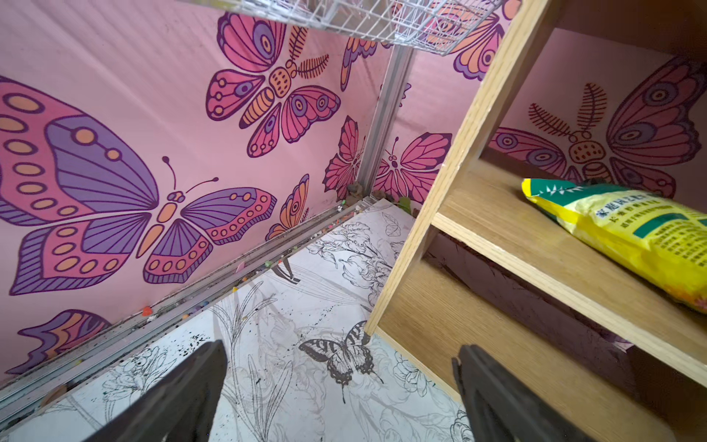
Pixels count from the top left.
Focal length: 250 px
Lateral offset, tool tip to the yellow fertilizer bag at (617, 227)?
It comes to 202 millimeters to the right.
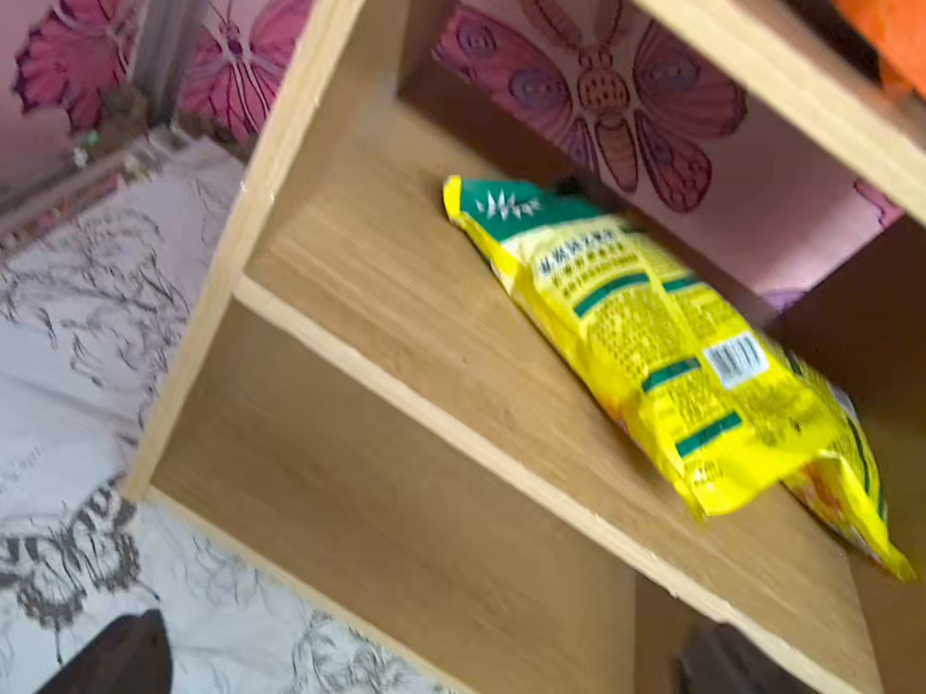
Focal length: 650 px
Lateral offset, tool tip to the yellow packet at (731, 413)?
It comes to 122 millimeters to the right.
